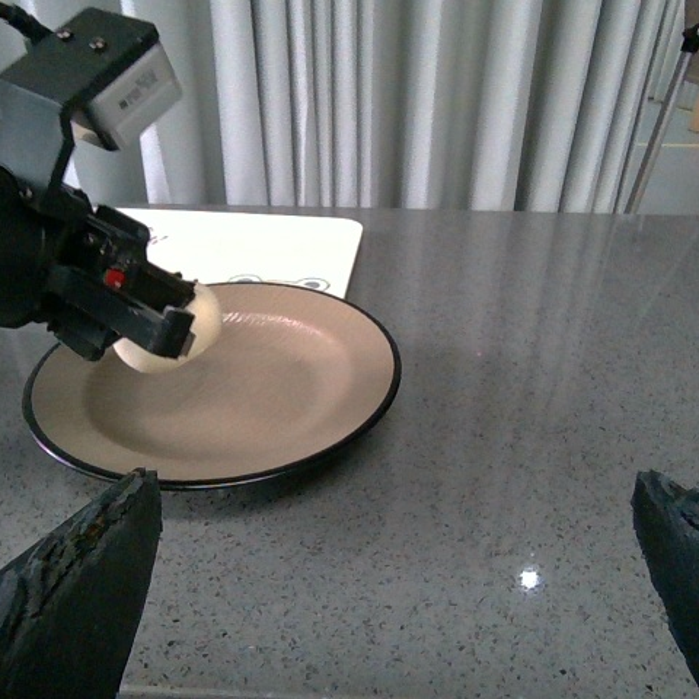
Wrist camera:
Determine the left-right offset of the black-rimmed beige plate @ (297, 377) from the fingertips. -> left: 3.6 centimeters
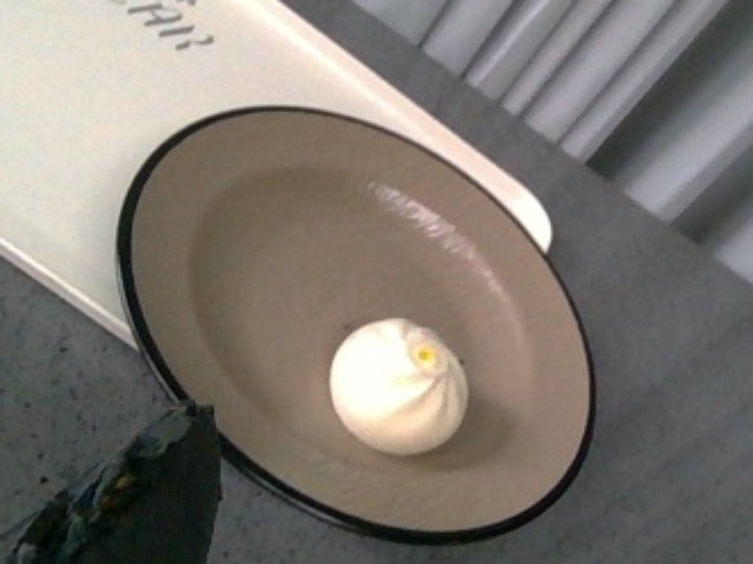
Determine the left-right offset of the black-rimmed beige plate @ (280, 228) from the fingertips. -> left: 10.9 centimeters
